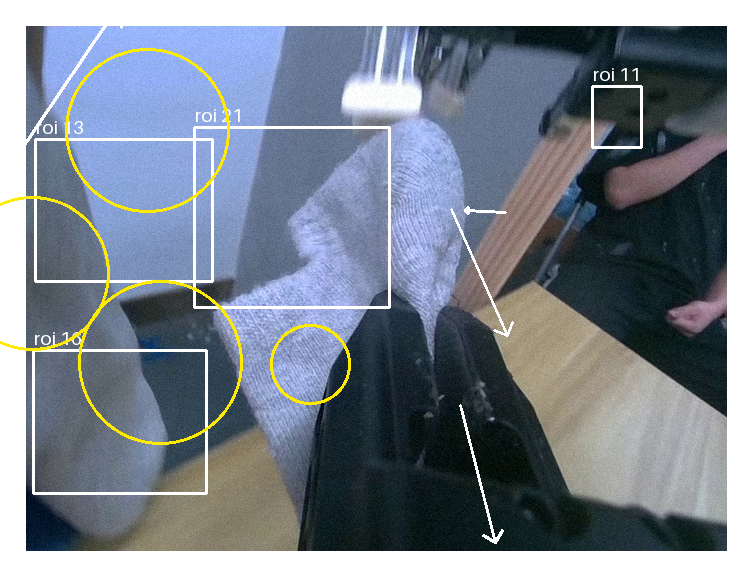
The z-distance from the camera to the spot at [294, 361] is 10.0 cm.
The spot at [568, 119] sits 14.1 cm from the camera.
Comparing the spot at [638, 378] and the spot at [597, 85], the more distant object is the spot at [638, 378].
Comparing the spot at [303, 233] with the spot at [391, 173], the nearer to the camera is the spot at [391, 173].
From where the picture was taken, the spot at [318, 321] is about 10.4 cm away.
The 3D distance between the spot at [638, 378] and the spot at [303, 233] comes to 53.3 cm.
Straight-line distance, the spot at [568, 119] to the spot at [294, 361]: 11.9 cm.
